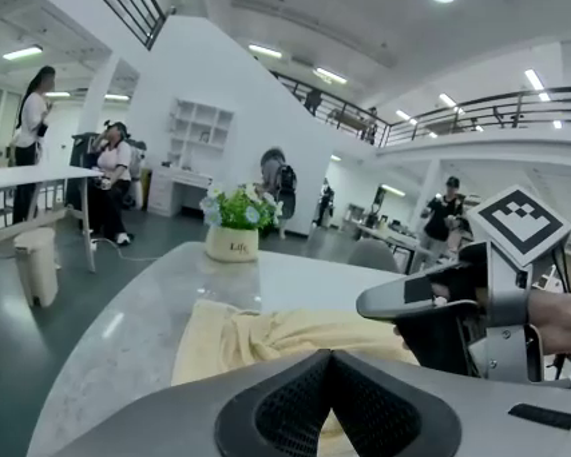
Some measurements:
distance from the spot at pixel [395, 99] to the spot at pixel [313, 247]? [feet] Format: JSON
=> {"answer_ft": 20.8}
Could you estimate how far the spot at pixel [429, 79] is from the camera? [feet] Format: JSON
=> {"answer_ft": 12.7}
Give me the depth of the spot at pixel [359, 86]. [feet] Format: JSON
=> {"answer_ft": 22.9}
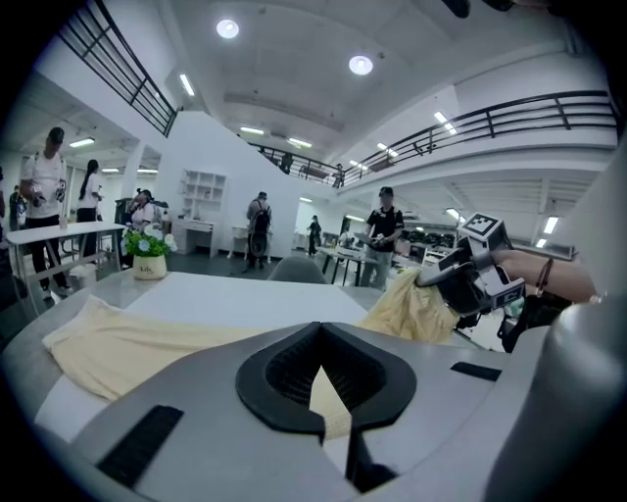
distance from the spot at pixel [410, 146] to the spot at pixel [451, 229]? [feet] Format: JSON
=> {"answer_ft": 7.8}
Could you estimate how far the spot at pixel [214, 129] is from the camera? [feet] Format: JSON
=> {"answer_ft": 8.8}
Give me the depth of the spot at pixel [378, 128]. [feet] Format: JSON
=> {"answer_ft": 14.3}
